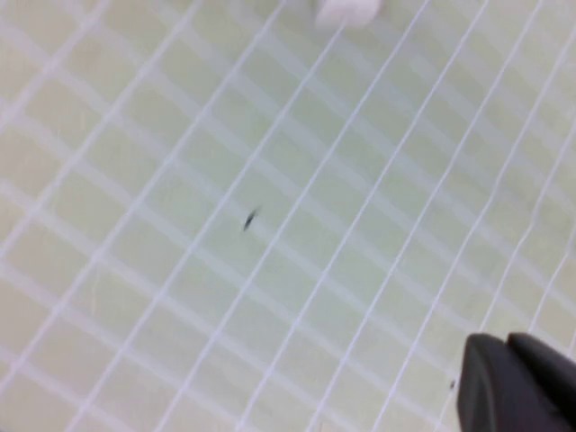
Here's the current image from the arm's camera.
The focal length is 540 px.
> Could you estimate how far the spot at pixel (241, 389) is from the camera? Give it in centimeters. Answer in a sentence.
The spot at pixel (241, 389) is at a depth of 38.9 cm.
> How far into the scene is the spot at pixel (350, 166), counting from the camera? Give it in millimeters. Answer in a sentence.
Along the camera's viewing axis, the spot at pixel (350, 166) is 445 mm out.
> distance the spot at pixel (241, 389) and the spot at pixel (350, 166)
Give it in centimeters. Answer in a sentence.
A string stretched from the spot at pixel (241, 389) to the spot at pixel (350, 166) would measure 19.3 cm.
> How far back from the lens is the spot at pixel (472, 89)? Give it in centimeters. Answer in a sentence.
From the viewpoint of this photo, the spot at pixel (472, 89) is 50.3 cm away.
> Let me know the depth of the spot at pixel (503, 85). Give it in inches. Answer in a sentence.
Looking through the camera, the spot at pixel (503, 85) is about 20.4 in away.
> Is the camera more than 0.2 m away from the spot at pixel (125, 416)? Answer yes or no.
Yes
